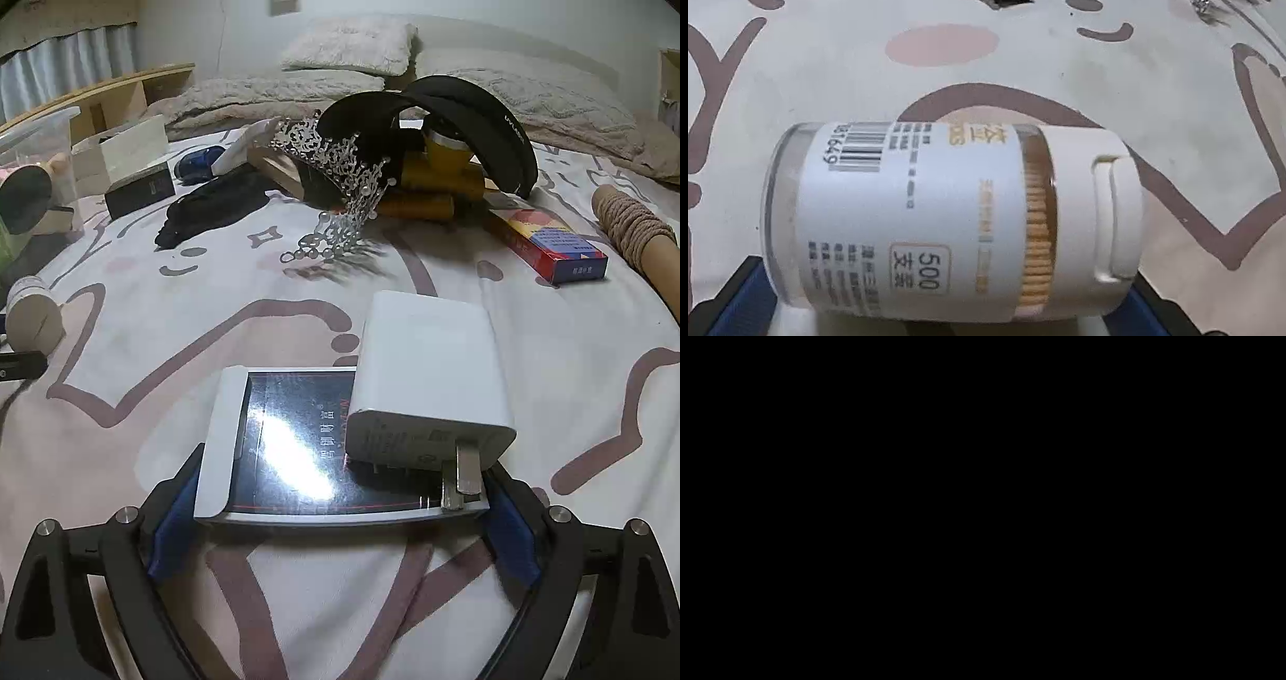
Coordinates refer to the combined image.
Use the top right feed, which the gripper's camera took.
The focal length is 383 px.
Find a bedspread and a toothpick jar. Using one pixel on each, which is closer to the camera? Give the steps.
Bedspread: pixel (826, 50), depth: about 16.1 cm
Toothpick jar: pixel (951, 223), depth: about 7.2 cm
Depths: 7.2 < 16.1
Closer to the camera: toothpick jar
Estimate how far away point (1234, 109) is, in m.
0.148
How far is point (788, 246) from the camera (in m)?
0.074
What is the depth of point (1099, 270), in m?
0.072
